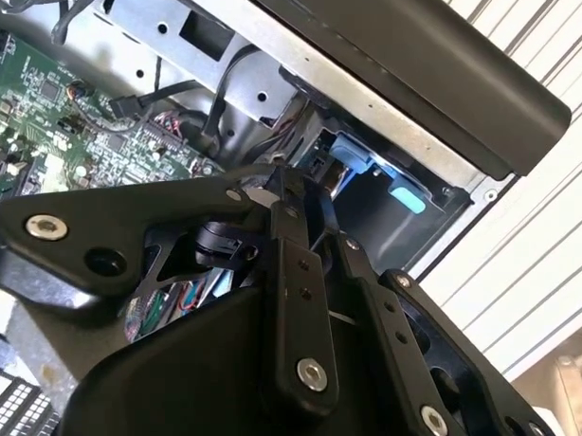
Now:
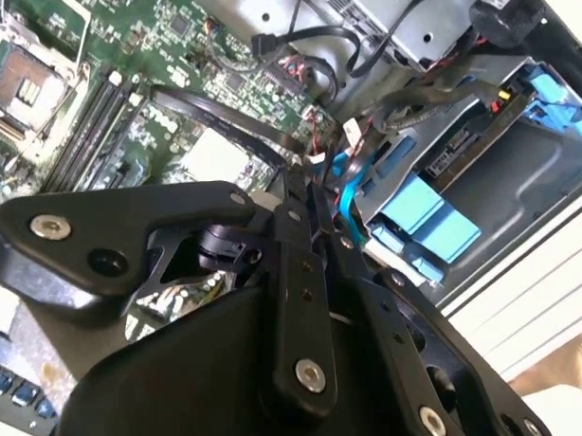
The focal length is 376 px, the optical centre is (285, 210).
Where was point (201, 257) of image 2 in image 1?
on the gripper
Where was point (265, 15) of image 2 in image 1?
[139, 72]
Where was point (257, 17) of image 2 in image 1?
[131, 74]
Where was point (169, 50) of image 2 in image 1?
[44, 116]
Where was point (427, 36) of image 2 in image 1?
[260, 95]
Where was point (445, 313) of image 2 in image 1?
hidden
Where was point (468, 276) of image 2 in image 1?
hidden
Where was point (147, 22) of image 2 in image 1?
[17, 90]
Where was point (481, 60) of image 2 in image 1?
[312, 119]
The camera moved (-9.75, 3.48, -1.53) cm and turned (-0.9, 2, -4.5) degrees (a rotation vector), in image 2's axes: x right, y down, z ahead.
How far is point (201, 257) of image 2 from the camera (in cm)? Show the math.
Same point in image 1: it moves with the camera, so can't triangulate
Estimated depth: about 10.2 cm
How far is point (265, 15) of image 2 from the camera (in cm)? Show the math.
Same point in image 1: (139, 72)
Lens distortion: small
Corrected for the turn = (139, 72) rotated by (0.9, -2, 4.5) degrees = (135, 51)
Parallax in x = 135 - 265 = -130 px
Pixels from centre = 135 - 285 = -150 px
Depth = (focal length * move right - pixels from centre * move ahead) / parallax = (376 * (-9.75) - (-150) * (-1.53)) / (-130) = (-3666 - 229.5) / (-130) = -3895.5 / (-130) = 30.0 cm
